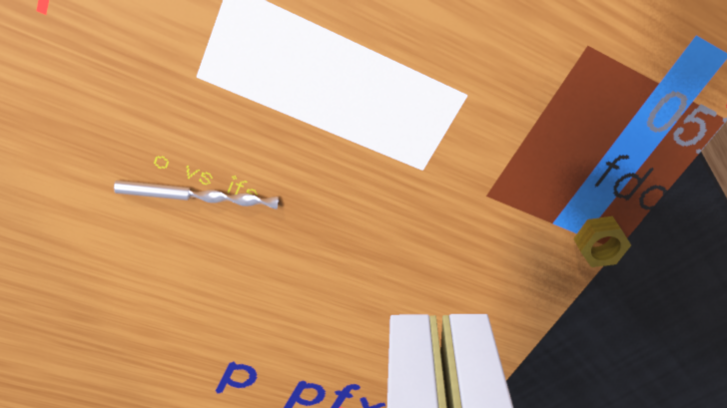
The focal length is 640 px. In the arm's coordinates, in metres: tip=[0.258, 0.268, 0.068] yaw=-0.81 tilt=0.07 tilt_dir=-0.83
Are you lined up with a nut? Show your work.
Nut: at (606, 249)
Spot straight below the gripper: (378, 67)
Gap right in the picture ~ 0.101 m
Gap up in the picture ~ -0.085 m
Picture right, in the arm's axes = (cos(yaw), sin(yaw)) = (cos(-0.81), sin(-0.81)) = (0.689, -0.724)
Picture up, in the arm's axes = (-sin(yaw), cos(yaw)) = (0.724, 0.689)
Move = gap right * picture right + gap up * picture up = 0.101 * (0.689, -0.724) + (-0.085) * (0.724, 0.689) = (0.008, -0.132) m
Goal = tip + move = (0.258, 0.268) + (0.008, -0.132) = (0.266, 0.136) m
Distance to move = sqrt(0.008**2 + (-0.132)**2) = 0.132 m
Lined up (within 0.02 m)? 0.132 >= 0.02, so no
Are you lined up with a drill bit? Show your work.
Drill bit: at (189, 194)
Spot straight below the gripper: (378, 67)
Gap right in the picture ~ -0.075 m
Gap up in the picture ~ -0.047 m
Picture right, in the arm's axes = (cos(yaw), sin(yaw)) = (cos(-0.81), sin(-0.81)) = (0.689, -0.724)
Picture up, in the arm's axes = (-sin(yaw), cos(yaw)) = (0.724, 0.689)
Move = gap right * picture right + gap up * picture up = -0.075 * (0.689, -0.724) + (-0.047) * (0.724, 0.689) = (-0.086, 0.022) m
Goal = tip + move = (0.258, 0.268) + (-0.086, 0.022) = (0.172, 0.290) m
Distance to move = sqrt((-0.086)**2 + 0.022**2) = 0.089 m
Lined up (within 0.02 m)? 0.089 >= 0.02, so no
